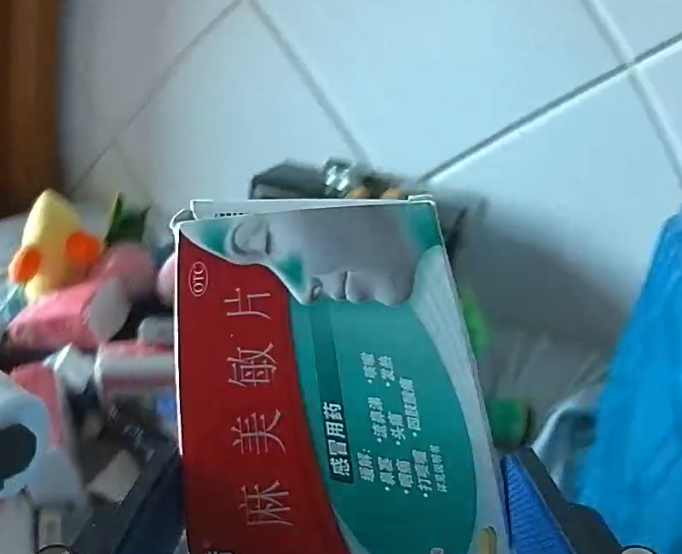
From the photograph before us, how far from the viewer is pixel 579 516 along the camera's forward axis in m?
0.085

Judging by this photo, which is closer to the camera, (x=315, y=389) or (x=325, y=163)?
(x=315, y=389)

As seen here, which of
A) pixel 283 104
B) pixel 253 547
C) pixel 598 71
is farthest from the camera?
pixel 283 104

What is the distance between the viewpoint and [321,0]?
27.41 inches

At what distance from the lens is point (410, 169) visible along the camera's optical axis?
0.748m

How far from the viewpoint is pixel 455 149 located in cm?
70.1

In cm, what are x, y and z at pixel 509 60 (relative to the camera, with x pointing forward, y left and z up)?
(61.2, -21.4, 28.2)

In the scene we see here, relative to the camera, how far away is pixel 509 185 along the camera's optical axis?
2.247 ft

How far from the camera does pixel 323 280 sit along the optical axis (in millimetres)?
132

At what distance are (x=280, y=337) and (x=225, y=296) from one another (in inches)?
0.69

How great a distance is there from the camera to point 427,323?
13.0 centimetres

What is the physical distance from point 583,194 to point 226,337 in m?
0.633

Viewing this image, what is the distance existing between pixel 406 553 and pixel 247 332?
0.063 m

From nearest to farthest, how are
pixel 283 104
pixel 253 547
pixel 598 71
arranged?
1. pixel 253 547
2. pixel 598 71
3. pixel 283 104

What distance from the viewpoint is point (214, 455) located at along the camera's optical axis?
108mm

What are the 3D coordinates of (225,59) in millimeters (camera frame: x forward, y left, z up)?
(812, 193, 366)

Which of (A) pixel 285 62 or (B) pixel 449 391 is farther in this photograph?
(A) pixel 285 62

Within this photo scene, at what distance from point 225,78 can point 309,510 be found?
0.842m

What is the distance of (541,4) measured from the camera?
0.559m

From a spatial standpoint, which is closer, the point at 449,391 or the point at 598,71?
the point at 449,391

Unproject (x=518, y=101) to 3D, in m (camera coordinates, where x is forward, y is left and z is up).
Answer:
(0.629, -0.229, 0.230)

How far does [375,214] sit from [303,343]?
0.043 m

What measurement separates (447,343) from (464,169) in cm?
62.0
